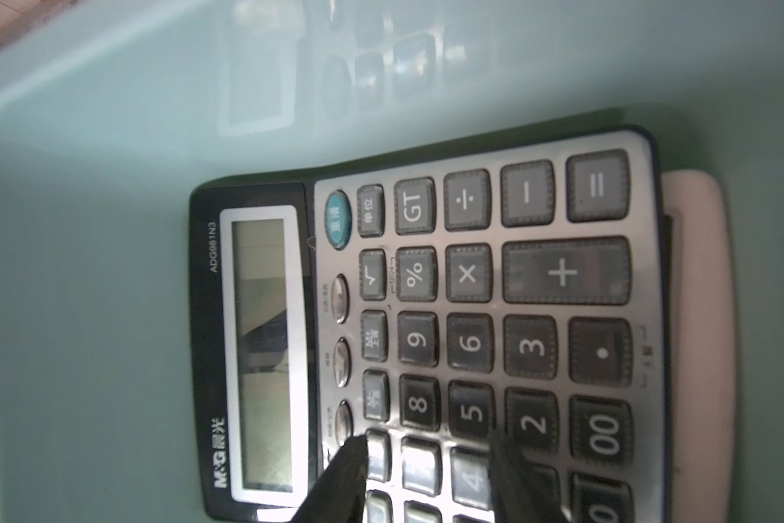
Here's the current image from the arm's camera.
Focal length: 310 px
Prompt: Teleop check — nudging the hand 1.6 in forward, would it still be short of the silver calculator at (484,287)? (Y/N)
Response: N

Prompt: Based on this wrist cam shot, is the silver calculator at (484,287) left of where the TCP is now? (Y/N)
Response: N

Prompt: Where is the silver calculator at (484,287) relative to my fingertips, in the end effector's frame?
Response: right by 0.6 in, up by 1.6 in, forward by 1.0 in

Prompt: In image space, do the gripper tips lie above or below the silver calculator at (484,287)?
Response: below

